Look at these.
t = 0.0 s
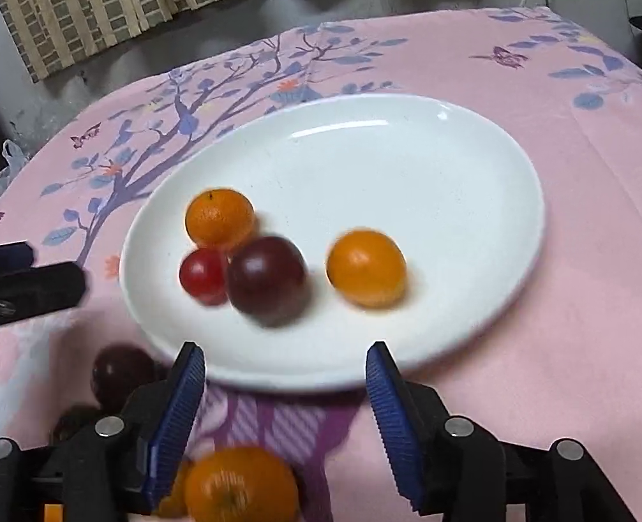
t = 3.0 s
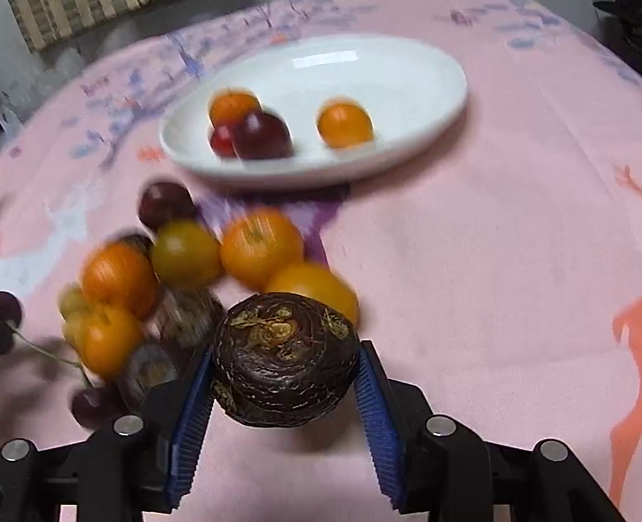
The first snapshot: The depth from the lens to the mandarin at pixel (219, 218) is 8.9 inches.
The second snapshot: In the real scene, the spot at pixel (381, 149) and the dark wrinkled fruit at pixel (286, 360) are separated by 5.9 inches, point to point.
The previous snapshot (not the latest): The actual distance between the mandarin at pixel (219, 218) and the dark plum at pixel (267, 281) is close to 2.8 inches.
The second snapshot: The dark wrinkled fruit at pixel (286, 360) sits 4.0 inches from the camera.
